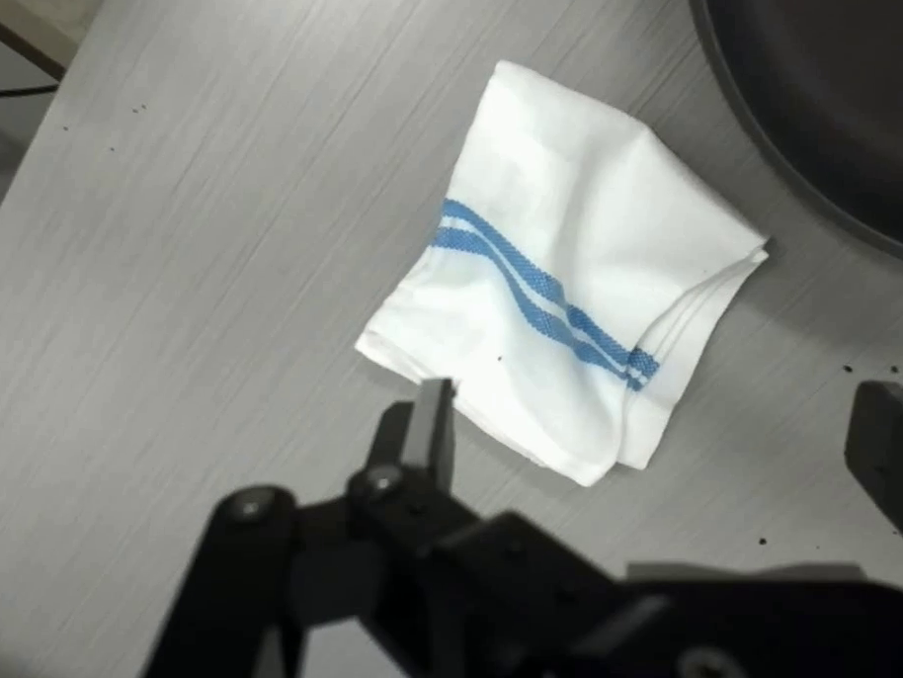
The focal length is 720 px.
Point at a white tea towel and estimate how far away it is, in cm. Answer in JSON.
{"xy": [557, 303], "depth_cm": 36.2}
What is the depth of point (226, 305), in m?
0.370
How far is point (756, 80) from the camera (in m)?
0.294
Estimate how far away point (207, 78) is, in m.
0.327
